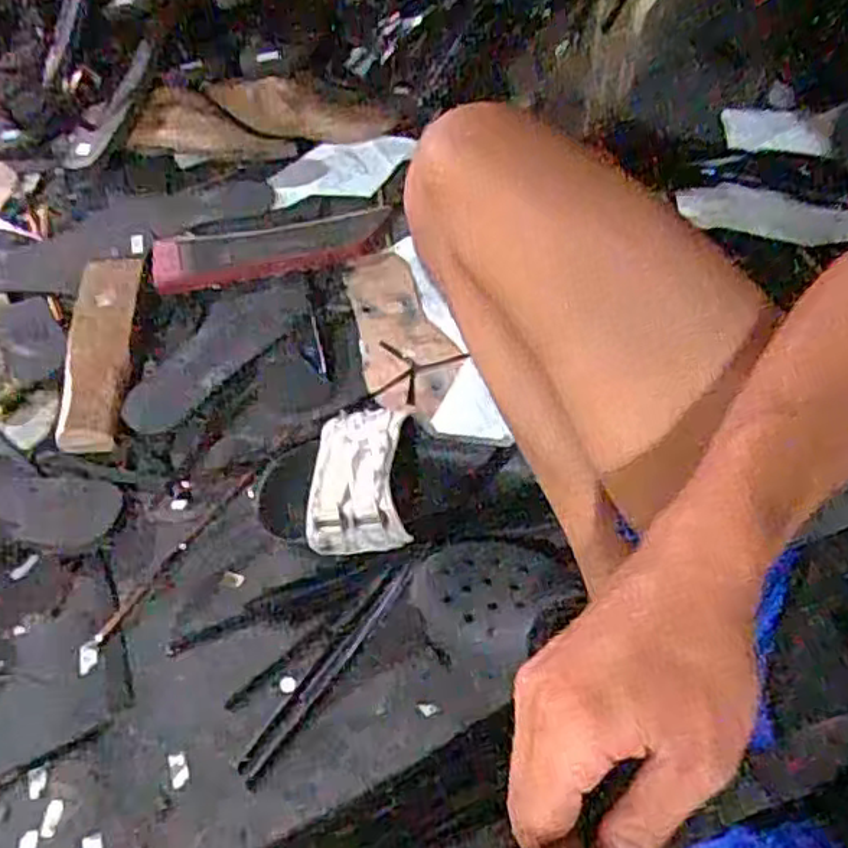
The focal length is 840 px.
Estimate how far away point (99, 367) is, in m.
0.782
